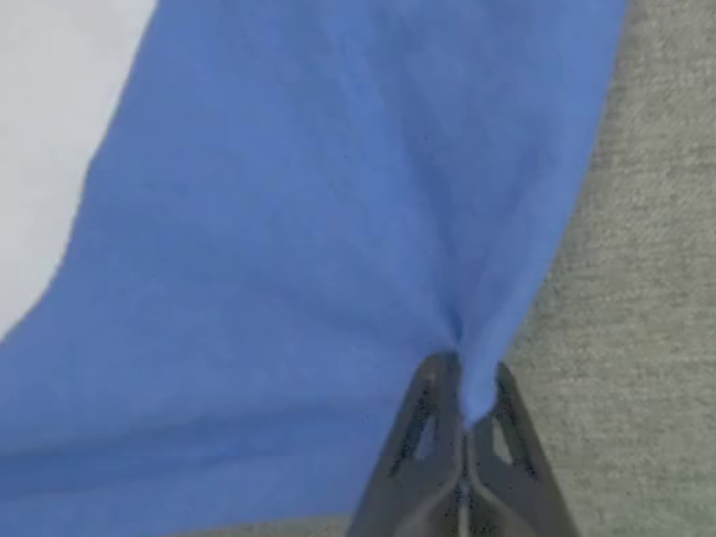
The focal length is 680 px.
Is it more than 20 centimeters from the camera to the garment at (327, 176)?

no

How far from the camera would you say point (544, 61) is? Reply in plain English.

Estimated at 11.0 centimeters.

So is point (374, 7) further from the camera than 30 centimeters, would you say?

no

Which one is more in the foreground, point (66, 242) or point (579, 355)? Reply in plain English.

That's point (579, 355).

please estimate depth for point (697, 111)
Reply in plain English.

I'd say 11.7 centimeters.

What's the distance from my viewpoint to point (326, 58)? Reply in plain English.

Maybe 12.5 centimeters.

Give me the range from the camera to point (173, 407). Reply in plain English.

Its depth is about 12.9 centimeters.

